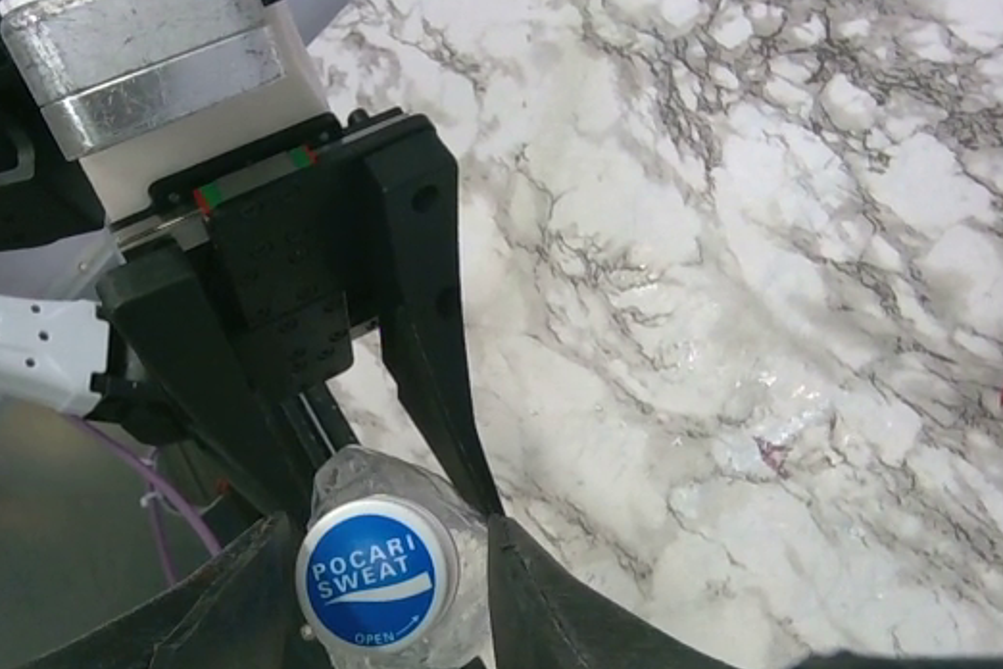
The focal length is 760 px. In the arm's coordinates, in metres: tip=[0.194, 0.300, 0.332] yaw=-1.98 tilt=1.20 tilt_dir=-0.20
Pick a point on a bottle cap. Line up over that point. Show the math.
Bottle cap: at (377, 573)
Going straight down, the gripper lands at: (385, 532)
Error right in the image ≈ 0.003 m
Error up in the image ≈ -0.009 m
Image right, in the arm's axes = (cos(yaw), sin(yaw)) = (cos(-1.98), sin(-1.98)) = (-0.398, -0.917)
Image up, in the arm's axes = (-sin(yaw), cos(yaw)) = (0.917, -0.398)
Move = error right × image right + error up × image up = 0.003 × (-0.398, -0.917) + (-0.009) × (0.917, -0.398) = (-0.009, 0.001) m
New position = tip + move = (0.194, 0.300) + (-0.009, 0.001) = (0.185, 0.301) m
Distance to move = √((-0.009)² + 0.001²) = 0.009 m
Lined up before the move (within 0.02 m)? 0.009 < 0.02, so yes
